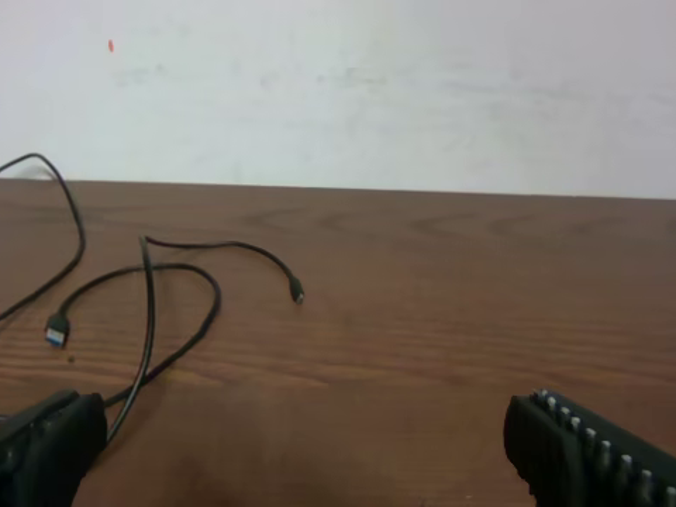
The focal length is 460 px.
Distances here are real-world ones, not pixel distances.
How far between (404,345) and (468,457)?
0.329ft

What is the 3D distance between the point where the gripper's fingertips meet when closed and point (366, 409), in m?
0.23

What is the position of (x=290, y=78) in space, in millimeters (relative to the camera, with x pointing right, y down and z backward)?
(-58, -211, -547)

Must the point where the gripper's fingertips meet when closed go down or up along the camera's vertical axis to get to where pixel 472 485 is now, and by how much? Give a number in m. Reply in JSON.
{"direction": "down", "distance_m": 0.100}

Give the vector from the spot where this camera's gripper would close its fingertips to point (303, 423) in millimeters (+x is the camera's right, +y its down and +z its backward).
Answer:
(-16, 75, -198)

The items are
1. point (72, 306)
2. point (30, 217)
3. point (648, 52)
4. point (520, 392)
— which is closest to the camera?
point (520, 392)

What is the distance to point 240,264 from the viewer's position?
44.3cm

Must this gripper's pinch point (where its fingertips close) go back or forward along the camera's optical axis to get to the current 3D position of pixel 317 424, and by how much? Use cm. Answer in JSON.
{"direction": "forward", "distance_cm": 19.8}

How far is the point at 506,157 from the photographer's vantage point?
0.62m

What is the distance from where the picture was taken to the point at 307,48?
0.53 meters

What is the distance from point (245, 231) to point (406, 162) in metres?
0.24

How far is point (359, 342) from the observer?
0.36 metres

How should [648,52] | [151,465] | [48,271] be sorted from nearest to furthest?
[151,465], [48,271], [648,52]

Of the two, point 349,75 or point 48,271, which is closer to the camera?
point 48,271

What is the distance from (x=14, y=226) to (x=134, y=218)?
0.12 metres

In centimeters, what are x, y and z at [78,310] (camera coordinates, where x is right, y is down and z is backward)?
(-21.5, 4.7, -36.4)

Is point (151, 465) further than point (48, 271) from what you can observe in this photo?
No

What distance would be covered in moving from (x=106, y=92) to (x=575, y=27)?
564 mm

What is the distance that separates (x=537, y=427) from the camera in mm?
85

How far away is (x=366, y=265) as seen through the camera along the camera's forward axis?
1.524ft

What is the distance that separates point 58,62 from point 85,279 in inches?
11.25

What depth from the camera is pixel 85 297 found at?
0.38m

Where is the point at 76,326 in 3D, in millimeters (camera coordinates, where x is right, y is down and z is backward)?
(-207, 57, -347)

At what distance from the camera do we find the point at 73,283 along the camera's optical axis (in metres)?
0.39

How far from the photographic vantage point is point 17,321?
345 mm

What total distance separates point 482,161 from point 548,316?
0.896ft

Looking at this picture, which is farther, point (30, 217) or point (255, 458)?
point (30, 217)
